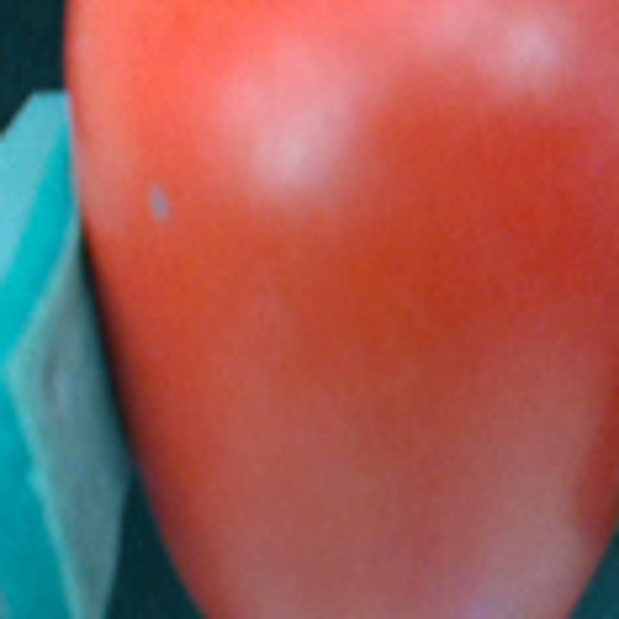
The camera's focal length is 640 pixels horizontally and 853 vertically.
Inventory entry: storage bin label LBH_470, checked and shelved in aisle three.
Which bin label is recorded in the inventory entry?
LBH_470
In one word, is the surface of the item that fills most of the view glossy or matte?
Glossy
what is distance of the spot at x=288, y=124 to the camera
roughly 0.044 m
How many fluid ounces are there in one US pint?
16 fluid ounces
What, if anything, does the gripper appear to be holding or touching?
A smooth, rounded red object
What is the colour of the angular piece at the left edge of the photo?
Teal
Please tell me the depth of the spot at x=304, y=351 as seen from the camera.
roughly 0.050 m
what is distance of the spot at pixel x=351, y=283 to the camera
roughly 0.047 m
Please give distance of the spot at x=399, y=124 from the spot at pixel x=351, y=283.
roughly 0.009 m
